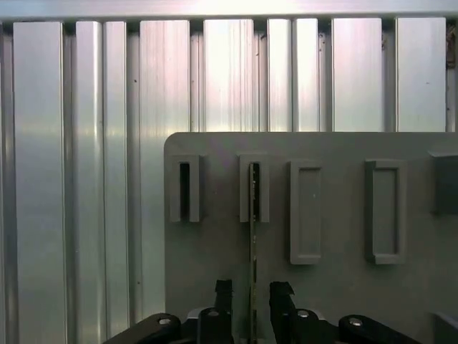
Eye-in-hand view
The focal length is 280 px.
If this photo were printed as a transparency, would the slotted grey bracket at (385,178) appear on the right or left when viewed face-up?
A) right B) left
A
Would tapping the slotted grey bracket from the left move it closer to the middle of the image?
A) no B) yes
A
